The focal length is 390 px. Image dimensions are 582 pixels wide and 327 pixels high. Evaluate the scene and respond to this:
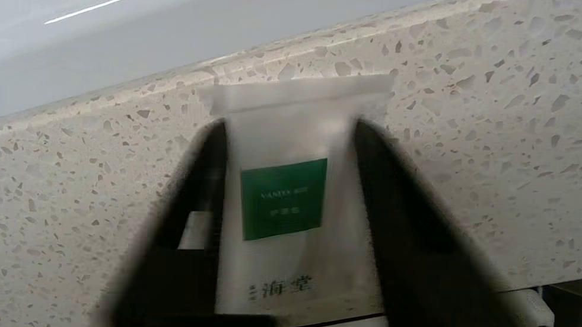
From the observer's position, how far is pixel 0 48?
0.22 metres

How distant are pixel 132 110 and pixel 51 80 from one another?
0.472 ft

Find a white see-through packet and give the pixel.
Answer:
(285,199)

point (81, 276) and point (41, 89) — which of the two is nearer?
point (81, 276)

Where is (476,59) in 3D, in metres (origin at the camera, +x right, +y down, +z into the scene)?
(0.056, -0.032, 0.122)

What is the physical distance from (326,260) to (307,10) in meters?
0.15

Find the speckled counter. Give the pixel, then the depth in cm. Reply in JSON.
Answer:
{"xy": [474, 111], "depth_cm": 13.1}

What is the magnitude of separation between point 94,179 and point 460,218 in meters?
0.14

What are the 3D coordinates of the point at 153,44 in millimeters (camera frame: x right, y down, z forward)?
(-84, -72, 226)

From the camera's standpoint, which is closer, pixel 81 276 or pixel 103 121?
pixel 103 121

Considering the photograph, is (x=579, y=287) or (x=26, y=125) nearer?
(x=26, y=125)

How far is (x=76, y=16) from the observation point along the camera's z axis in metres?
0.22

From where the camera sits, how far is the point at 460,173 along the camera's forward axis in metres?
0.14

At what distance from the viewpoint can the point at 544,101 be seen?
0.429ft

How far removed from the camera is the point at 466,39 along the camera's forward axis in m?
0.12

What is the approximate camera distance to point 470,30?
0.12 metres

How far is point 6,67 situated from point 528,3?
10.49 inches

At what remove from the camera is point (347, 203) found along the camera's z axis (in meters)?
0.15

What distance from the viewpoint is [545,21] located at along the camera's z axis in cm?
11.8
